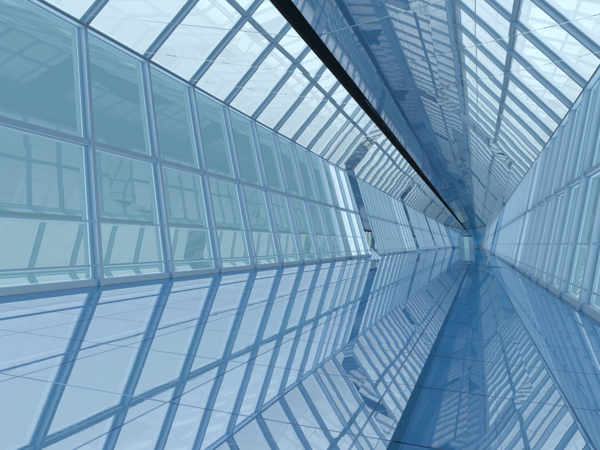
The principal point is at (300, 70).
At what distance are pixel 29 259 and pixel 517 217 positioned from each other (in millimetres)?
41600

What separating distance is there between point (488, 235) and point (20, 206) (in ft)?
135

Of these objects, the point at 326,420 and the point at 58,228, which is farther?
the point at 58,228

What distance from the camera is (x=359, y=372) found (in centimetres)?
331

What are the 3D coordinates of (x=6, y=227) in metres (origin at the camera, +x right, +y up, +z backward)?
(-27.00, -14.44, -45.58)

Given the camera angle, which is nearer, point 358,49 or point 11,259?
point 358,49

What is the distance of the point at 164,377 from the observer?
302cm

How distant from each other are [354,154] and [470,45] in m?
12.0

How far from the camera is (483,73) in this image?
31.8ft

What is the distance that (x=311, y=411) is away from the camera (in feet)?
8.36

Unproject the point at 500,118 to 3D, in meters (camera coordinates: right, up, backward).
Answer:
(5.38, -1.28, -13.34)

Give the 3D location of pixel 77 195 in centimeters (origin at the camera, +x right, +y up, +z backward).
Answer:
(-1987, -1119, -4421)

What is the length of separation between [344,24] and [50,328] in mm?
4716

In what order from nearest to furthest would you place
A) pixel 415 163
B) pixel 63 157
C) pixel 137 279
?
pixel 137 279 → pixel 415 163 → pixel 63 157

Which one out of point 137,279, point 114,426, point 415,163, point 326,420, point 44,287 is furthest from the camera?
point 415,163

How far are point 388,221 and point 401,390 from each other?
35.9m

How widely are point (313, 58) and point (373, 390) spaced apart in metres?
5.48

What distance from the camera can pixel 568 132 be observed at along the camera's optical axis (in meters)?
13.4

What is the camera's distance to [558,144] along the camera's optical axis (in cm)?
1522

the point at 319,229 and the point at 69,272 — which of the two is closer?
the point at 319,229

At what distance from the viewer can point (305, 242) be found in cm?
3339

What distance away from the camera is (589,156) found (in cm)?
956

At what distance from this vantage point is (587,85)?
11.5 metres
